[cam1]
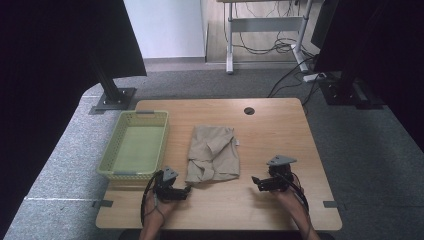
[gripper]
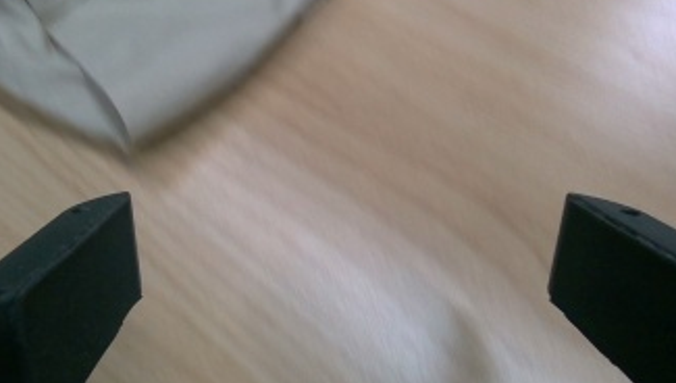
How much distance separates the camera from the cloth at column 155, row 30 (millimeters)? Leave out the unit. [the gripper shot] 184
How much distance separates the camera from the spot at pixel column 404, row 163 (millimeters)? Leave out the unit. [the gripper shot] 155
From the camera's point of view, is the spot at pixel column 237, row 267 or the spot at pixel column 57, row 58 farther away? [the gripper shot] spot at pixel column 57, row 58
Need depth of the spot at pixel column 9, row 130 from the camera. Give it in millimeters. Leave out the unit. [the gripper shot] 156
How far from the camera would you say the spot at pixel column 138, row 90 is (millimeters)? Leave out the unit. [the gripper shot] 167
